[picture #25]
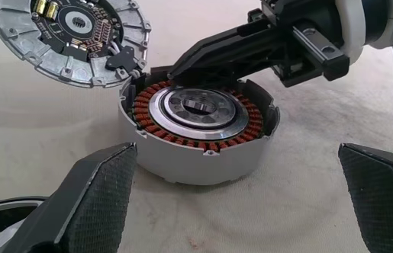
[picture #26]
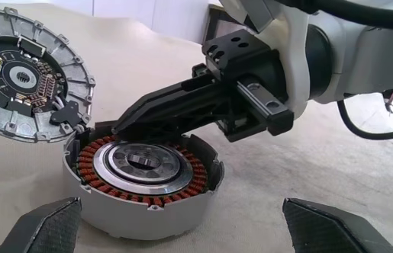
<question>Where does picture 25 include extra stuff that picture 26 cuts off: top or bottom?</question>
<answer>Bottom</answer>
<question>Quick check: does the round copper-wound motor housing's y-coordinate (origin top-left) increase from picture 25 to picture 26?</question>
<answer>Yes</answer>
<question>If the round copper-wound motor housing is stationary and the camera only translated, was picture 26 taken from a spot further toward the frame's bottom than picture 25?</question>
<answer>No</answer>
